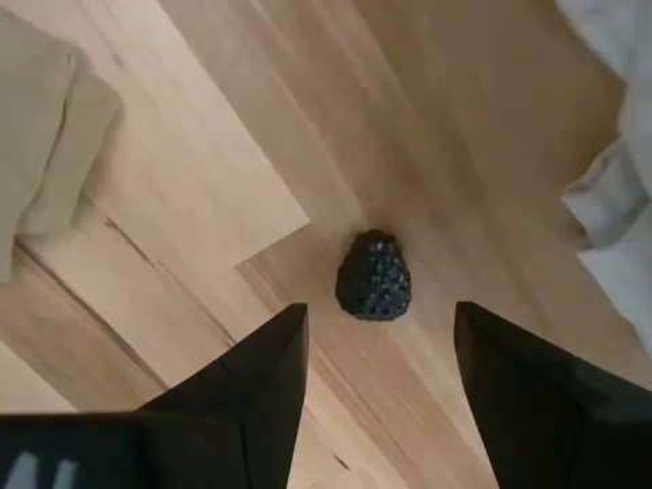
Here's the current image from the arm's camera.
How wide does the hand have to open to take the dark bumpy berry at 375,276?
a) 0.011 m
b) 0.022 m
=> b) 0.022 m
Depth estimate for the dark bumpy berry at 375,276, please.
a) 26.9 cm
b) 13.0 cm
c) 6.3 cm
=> b) 13.0 cm
